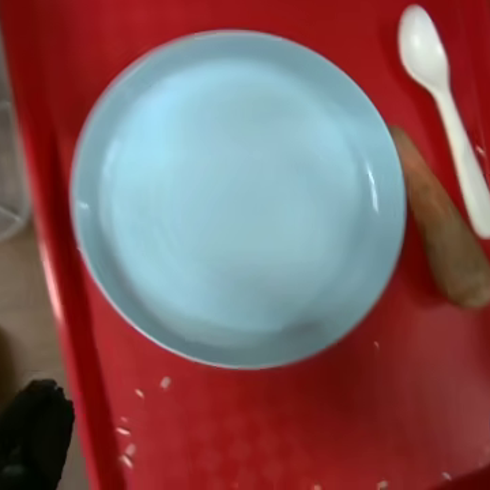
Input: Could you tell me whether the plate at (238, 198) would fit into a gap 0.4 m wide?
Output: Yes
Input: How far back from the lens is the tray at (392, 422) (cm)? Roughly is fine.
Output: 29 cm
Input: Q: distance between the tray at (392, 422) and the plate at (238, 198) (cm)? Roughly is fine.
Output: 18 cm
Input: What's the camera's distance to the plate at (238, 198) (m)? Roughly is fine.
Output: 0.26 m
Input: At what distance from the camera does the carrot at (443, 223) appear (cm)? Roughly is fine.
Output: 27 cm
